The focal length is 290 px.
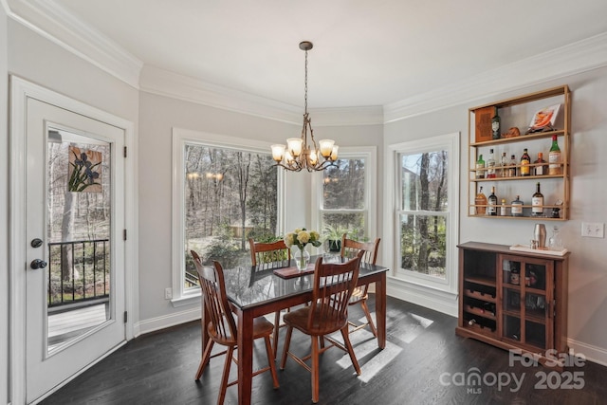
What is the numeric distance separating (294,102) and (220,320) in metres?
2.98

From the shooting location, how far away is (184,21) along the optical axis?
2.12 m

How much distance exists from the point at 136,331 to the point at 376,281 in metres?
2.39

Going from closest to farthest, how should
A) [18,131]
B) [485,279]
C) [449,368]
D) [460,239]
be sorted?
[18,131] → [449,368] → [485,279] → [460,239]

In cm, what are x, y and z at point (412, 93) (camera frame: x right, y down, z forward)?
(135, -136, 355)

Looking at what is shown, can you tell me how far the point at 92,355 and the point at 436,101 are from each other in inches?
170

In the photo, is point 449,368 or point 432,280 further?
point 432,280

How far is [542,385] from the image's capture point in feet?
7.00

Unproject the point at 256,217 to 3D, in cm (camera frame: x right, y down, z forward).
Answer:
(-64, 21, 392)

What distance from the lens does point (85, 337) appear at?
7.54ft

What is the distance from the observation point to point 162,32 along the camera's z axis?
2262 millimetres

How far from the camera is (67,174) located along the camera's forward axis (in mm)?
2201

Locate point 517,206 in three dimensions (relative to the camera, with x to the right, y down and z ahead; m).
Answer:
(2.01, 0.04, 2.70)

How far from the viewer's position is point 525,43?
2422 mm

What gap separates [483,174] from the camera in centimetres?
304

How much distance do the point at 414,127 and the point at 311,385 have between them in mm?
3158

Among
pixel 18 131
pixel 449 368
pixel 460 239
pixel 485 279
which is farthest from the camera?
pixel 460 239

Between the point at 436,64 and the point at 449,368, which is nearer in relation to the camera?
the point at 449,368

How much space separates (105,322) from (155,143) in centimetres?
173

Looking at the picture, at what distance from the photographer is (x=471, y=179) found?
3.05 meters

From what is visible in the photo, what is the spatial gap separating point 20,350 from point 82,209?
3.33 feet

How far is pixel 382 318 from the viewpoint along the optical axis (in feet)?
8.58

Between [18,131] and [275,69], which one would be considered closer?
[18,131]
